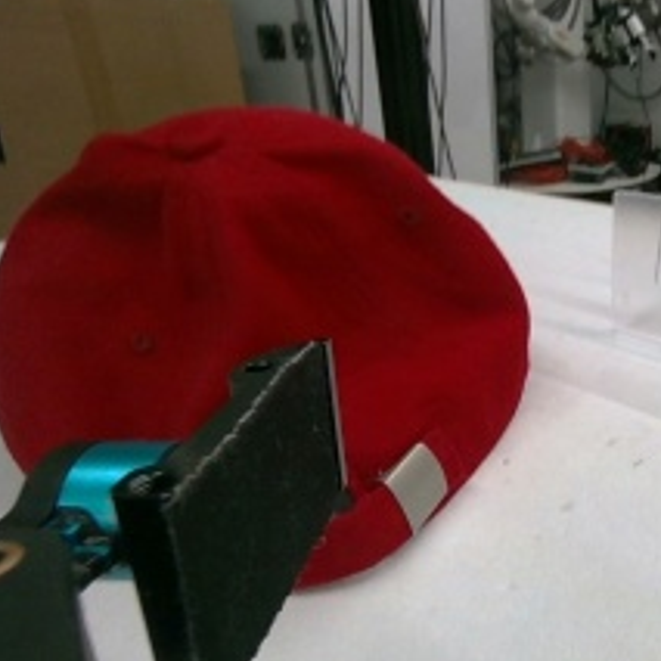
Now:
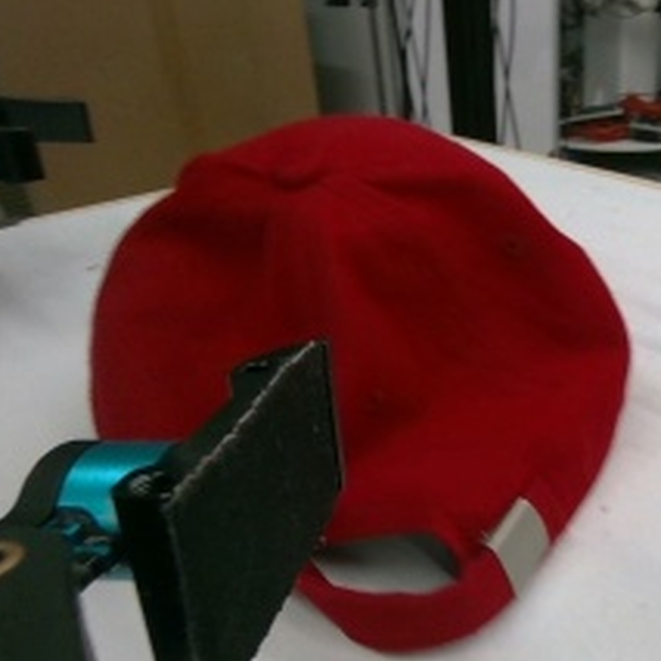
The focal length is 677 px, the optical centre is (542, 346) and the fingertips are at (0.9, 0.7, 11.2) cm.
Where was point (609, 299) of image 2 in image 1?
[506, 267]
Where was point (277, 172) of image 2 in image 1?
[173, 143]
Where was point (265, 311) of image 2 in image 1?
[164, 281]
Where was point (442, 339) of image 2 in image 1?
[341, 304]
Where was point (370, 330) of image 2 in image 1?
[267, 290]
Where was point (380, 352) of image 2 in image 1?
[277, 312]
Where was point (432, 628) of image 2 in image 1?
[330, 560]
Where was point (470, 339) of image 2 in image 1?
[369, 304]
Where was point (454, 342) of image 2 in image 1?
[354, 307]
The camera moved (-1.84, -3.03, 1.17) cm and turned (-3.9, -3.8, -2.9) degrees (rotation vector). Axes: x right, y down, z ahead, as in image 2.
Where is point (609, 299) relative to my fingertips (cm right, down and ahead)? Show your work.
In image 1: (506, 267)
Lens distortion: small
With the camera's turn undone = (506, 267) rotated by (3.9, 3.8, 2.9) degrees = (556, 219)
Parallax in y = 219 - 299 = -80 px
Pixels from centre = 219 - 346 = -127 px
Depth = (focal length × move down - pixels from centre × move ahead) / parallax = (677 × (-3.03) - (-127) × 1.17) / (-80) = (-2051.31 - (-148.59)) / (-80) = -1902.72 / (-80) = 23.8 cm
Right of the camera = (x - centre x) × depth / focal length = (609 - 542) × 23.8 / 677 = 2.4 cm
Down from the camera = (y - centre y) × depth / focal length = (299 - 346) × 23.8 / 677 = -1.7 cm
From the fingertips = (right, down, depth) - fingertips = (2.4, -1.7, 23.8) - (0.9, 0.7, 11.2) = (1.5, -2.4, 12.6) cm
Between the fingers? no
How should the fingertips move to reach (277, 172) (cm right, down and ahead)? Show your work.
In image 1: (173, 143)
Lens distortion: small
With the camera's turn undone = (173, 143) rotated by (3.9, 3.8, 2.9) degrees = (233, 82)
Parallax in y = 82 - 172 = -90 px
Pixels from centre = 82 - 346 = -264 px
Depth = (focal length × move down - pixels from centre × move ahead) / parallax = (677 × (-3.03) - (-264) × 1.17) / (-90) = (-2051.31 - (-308.88)) / (-90) = -1742.43 / (-90) = 19.4 cm
Right of the camera = (x - centre x) × depth / focal length = (277 - 542) × 19.4 / 677 = -7.6 cm
Down from the camera = (y - centre y) × depth / focal length = (172 - 346) × 19.4 / 677 = -5.0 cm
From the fingertips = (right, down, depth) - fingertips = (-7.6, -5.0, 19.4) - (0.9, 0.7, 11.2) = (-8.5, -5.7, 8.2) cm
Between the fingers? no
